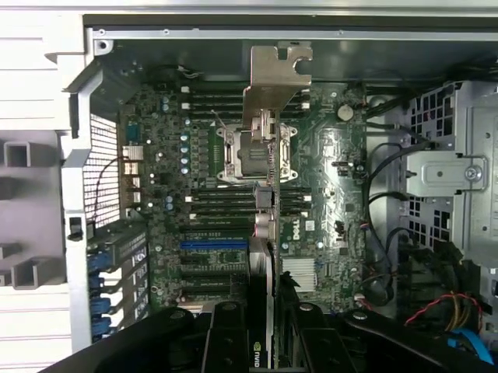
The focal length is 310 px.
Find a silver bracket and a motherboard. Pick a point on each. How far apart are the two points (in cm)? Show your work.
Silver bracket: at (436, 174), depth: about 32.1 cm
Motherboard: at (196, 166), depth: about 39.1 cm
Difference across the image: about 26.6 cm
Depth difference = 39.1 - 32.1 = 7.0 cm
Total distance = sqrt(difference across the image^2 + depth difference^2) = sqrt(26.6^2 + 7.0^2) = 27.5 cm
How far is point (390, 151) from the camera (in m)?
0.403
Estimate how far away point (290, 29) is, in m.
0.240
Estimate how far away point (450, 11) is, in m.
0.244
